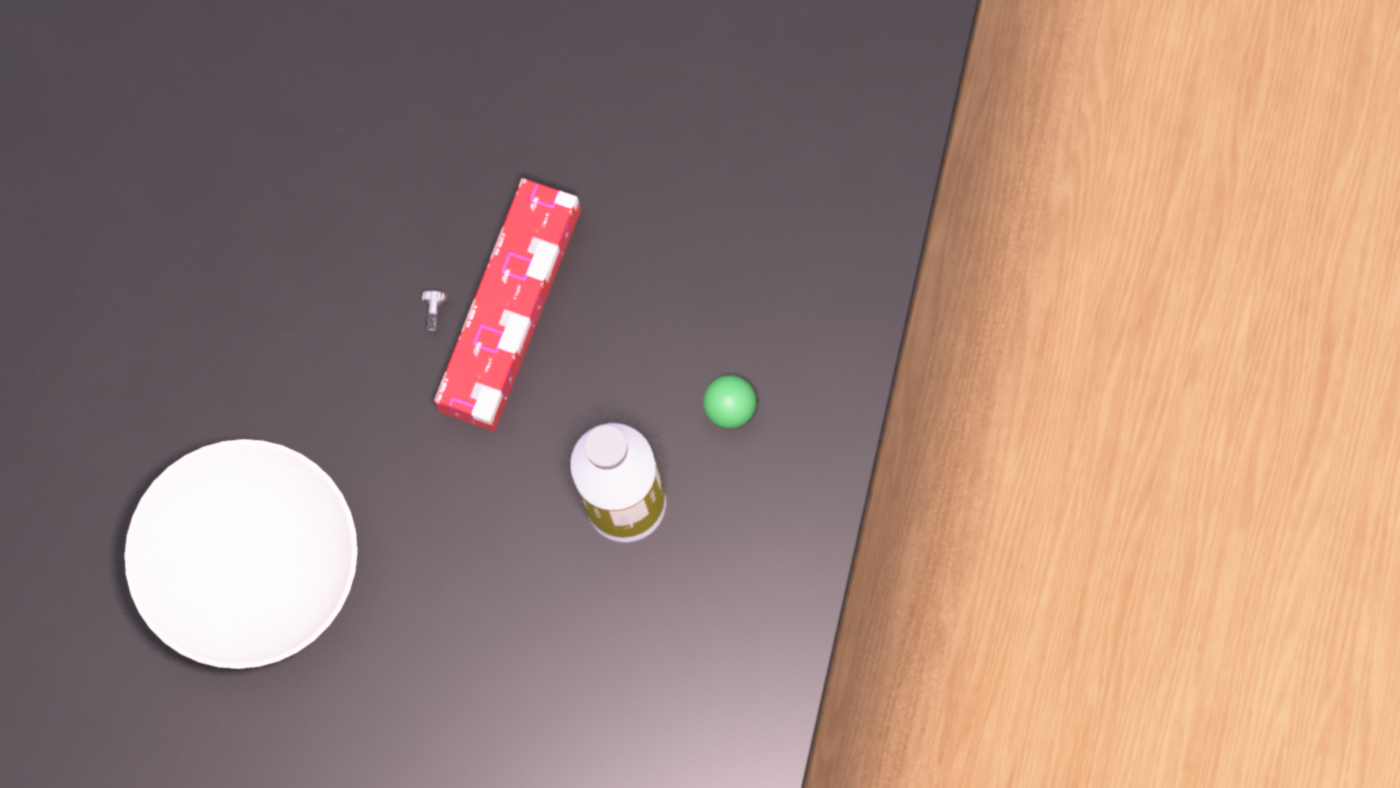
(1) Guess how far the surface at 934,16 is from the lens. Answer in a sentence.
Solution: Its depth is about 4.15 metres.
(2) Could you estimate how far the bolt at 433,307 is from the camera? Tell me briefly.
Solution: Estimated at 4.10 metres.
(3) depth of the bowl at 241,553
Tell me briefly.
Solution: 4.08 metres, roughly.
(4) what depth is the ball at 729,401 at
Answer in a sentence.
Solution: The ball at 729,401 sits about 4.04 metres away.
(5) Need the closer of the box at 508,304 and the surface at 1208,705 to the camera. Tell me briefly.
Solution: Should be the box at 508,304.
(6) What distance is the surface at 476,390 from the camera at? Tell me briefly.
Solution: Depth: 4.06 metres.
